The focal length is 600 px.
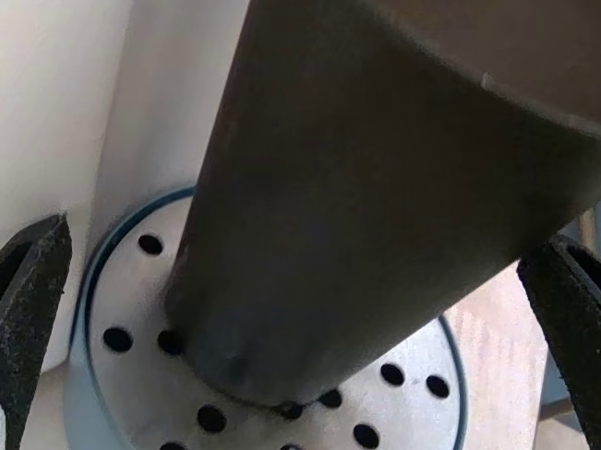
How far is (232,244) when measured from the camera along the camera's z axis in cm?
12.2

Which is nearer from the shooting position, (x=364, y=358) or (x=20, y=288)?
(x=20, y=288)

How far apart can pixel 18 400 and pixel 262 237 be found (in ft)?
0.168

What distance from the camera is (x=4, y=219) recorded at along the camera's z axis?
4.42 inches

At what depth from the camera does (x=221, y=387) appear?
158mm

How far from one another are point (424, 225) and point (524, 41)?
0.192 ft

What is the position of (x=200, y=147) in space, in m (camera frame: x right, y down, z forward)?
(-0.033, -0.025, 0.195)

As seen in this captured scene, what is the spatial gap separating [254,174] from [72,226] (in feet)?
0.156

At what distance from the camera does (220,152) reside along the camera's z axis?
0.119 m

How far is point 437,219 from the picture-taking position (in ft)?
0.313

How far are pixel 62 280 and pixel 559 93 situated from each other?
0.107 meters

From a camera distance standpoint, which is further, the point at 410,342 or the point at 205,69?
the point at 410,342

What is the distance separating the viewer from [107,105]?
10.8 centimetres

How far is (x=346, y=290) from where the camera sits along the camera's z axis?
0.114 meters

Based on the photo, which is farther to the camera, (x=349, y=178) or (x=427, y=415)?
(x=427, y=415)

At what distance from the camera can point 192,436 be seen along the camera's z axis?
148 mm

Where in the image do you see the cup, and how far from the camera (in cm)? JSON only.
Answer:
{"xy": [388, 178], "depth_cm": 9.2}

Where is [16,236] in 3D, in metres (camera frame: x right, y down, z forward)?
(-0.055, 0.002, 0.112)
